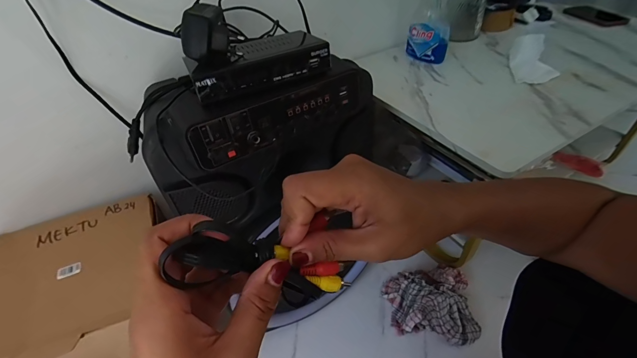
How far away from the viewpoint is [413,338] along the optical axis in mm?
635

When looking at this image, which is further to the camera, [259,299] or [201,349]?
[259,299]

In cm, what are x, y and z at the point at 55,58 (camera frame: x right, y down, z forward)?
(-37.9, -17.4, 44.3)

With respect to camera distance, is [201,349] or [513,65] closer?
[201,349]

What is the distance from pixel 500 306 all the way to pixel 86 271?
0.812 meters

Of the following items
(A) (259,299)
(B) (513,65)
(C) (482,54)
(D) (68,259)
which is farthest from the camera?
(C) (482,54)

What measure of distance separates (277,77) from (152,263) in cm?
27.5

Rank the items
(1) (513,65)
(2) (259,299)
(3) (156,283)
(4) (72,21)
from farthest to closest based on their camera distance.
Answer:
(1) (513,65) > (4) (72,21) > (2) (259,299) > (3) (156,283)

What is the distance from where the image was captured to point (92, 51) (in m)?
0.465

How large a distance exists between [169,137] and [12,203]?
0.410 metres

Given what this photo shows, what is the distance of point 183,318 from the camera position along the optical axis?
148 millimetres

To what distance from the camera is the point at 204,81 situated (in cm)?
33.7

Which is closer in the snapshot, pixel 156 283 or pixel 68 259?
pixel 156 283

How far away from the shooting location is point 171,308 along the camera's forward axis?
0.480 ft

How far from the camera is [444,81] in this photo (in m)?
0.621

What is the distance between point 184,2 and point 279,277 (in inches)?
52.36

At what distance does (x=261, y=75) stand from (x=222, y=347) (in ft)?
0.948

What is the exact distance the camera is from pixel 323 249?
0.638 feet

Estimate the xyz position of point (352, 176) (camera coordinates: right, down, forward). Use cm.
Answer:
(2.0, -0.2, 17.8)

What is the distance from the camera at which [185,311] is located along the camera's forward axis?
0.495ft

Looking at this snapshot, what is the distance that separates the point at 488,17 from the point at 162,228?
0.917m

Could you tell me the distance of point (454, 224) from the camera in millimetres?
222

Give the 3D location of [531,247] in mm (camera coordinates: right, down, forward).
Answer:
(209, 67, 300)
